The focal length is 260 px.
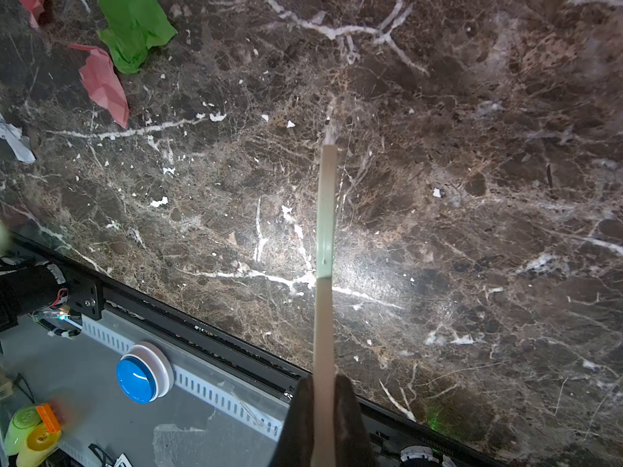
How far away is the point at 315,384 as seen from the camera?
0.276 feet

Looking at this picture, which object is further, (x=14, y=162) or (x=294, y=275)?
(x=14, y=162)

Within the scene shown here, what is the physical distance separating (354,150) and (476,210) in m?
0.116

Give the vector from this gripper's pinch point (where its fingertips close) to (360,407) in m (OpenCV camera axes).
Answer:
(0.056, 0.137, 0.207)

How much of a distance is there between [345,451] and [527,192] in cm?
22.9

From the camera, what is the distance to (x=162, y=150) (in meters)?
0.325

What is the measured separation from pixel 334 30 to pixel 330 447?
0.270 meters

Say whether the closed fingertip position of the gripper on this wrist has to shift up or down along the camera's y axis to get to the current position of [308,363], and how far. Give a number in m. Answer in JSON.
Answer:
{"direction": "down", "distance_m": 0.095}

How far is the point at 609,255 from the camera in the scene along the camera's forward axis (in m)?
0.191

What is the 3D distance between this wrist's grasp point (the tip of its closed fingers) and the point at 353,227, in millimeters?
181

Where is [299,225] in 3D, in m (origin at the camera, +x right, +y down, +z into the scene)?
(-0.012, -0.007, 0.280)

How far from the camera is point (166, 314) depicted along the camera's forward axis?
0.392m

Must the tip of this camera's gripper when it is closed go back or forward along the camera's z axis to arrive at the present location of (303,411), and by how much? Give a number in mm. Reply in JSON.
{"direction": "back", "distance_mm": 18}

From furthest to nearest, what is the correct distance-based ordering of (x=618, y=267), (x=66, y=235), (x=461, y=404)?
(x=66, y=235) → (x=461, y=404) → (x=618, y=267)

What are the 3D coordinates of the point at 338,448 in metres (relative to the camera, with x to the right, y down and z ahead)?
(0.007, 0.051, 0.064)

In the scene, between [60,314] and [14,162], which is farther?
[60,314]

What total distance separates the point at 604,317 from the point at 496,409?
0.399 feet

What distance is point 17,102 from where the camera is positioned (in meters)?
0.399

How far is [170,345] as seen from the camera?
1.292 feet

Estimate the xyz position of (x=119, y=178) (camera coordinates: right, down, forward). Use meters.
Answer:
(-0.254, -0.068, 0.361)

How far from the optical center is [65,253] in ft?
1.457

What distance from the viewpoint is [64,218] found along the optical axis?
42.3cm

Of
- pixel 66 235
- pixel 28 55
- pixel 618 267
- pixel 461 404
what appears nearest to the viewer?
pixel 618 267

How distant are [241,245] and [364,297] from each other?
0.500 ft

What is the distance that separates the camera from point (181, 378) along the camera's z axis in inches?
15.89

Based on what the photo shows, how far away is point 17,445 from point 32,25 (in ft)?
2.546

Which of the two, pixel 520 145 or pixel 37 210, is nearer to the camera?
pixel 520 145
